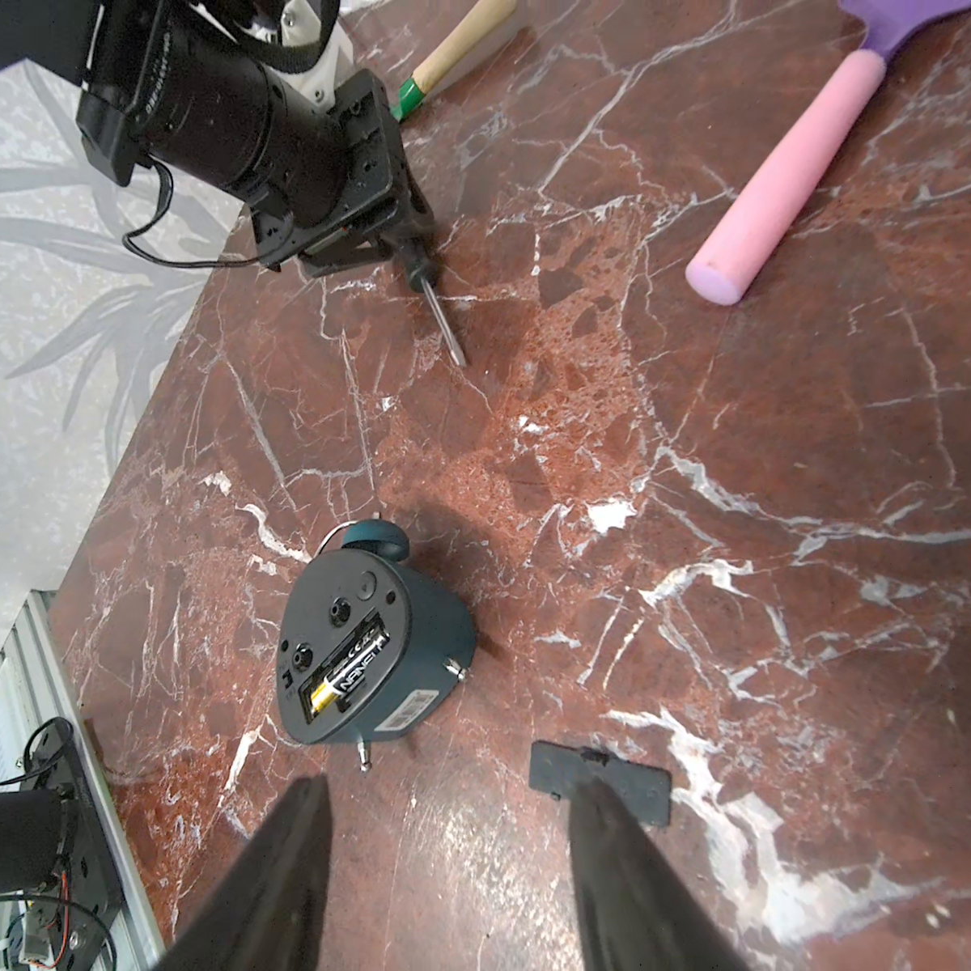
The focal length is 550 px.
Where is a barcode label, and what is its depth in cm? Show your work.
Position in the image: (422, 696)
Edge pixels: (388, 731), (430, 689)
Span in the image = √((430 - 388)² + (731 - 689)²) = 59 px
Actual span ≈ 2.9 cm
Distance = focal length · actual span / span in the image = 550 · 2.9 / 59 = 27.0 cm
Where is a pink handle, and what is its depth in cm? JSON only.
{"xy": [740, 244], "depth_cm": 22.3}
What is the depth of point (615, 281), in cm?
28.1
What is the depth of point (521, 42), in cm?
39.0
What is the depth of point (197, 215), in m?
0.642
